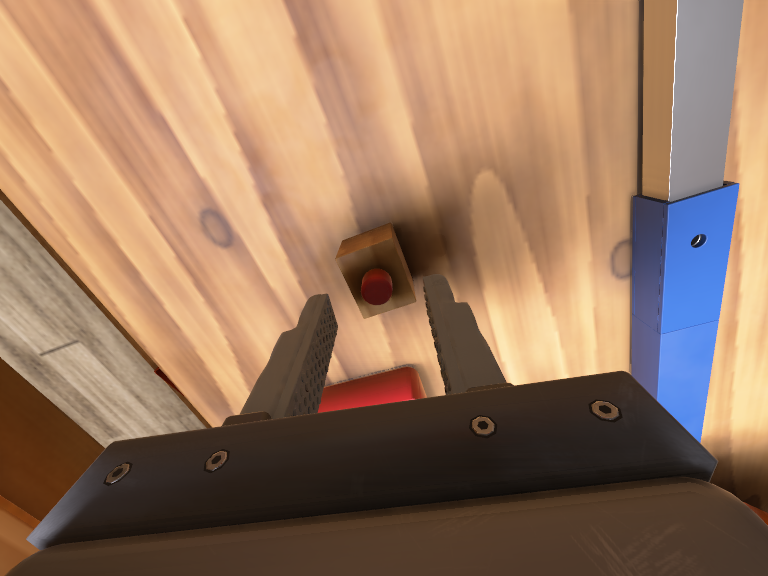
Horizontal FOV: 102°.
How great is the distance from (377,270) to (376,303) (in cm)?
1.7

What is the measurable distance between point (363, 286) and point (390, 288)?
13mm

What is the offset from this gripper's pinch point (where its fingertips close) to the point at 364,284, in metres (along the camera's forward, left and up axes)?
(0.003, 0.007, 0.009)

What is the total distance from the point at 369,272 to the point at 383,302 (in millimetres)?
17

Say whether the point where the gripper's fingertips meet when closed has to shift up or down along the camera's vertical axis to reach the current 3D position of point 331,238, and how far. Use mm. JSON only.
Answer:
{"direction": "up", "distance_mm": 37}

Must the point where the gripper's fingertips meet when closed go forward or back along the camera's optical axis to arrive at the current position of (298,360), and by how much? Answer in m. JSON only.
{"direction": "back", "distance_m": 0.047}

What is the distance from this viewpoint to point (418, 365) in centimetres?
23.4

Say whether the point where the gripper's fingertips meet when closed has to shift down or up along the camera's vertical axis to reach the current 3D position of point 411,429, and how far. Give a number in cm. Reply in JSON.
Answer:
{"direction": "down", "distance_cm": 1.9}

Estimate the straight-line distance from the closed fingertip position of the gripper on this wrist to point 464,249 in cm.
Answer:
7.4

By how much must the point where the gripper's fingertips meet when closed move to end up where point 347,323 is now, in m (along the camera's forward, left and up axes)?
(0.065, 0.023, -0.018)

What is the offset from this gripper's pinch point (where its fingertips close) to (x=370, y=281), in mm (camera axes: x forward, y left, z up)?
(2, 4, 10)

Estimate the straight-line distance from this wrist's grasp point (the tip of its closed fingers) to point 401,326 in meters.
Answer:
0.071

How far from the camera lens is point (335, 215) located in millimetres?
185

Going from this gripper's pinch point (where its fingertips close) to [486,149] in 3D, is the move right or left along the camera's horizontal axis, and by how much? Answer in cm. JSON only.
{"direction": "right", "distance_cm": 5.8}

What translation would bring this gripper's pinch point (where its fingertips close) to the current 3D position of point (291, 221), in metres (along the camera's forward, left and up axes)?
(0.034, 0.052, 0.047)

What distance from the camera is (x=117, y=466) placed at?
0.208ft

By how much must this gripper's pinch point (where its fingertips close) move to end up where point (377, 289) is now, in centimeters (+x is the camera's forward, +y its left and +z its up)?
(0.3, 0.1, 0.6)

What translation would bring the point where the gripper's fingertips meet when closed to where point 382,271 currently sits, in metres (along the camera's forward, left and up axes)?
(0.010, -0.002, 0.016)

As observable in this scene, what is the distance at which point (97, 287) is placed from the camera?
20.6 centimetres

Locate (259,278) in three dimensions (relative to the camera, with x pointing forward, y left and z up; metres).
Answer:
(0.203, 0.080, 0.006)
